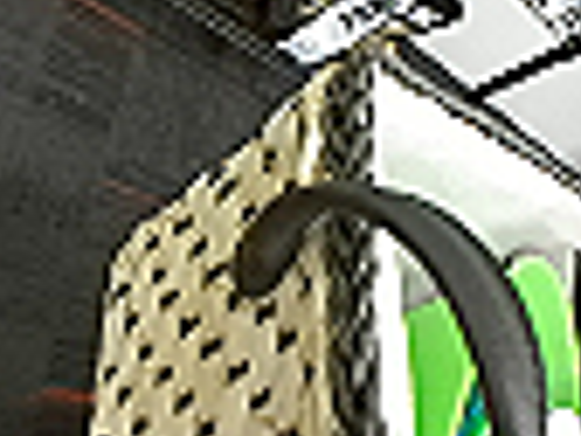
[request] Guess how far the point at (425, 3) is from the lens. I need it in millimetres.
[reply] 948 mm
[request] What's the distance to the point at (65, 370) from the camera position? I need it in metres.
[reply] 0.896 m
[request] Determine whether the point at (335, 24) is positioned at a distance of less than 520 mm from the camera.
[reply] no
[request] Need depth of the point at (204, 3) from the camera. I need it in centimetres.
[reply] 98.6 cm
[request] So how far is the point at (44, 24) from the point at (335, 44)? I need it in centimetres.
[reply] 45.1 cm
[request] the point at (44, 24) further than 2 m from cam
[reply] no
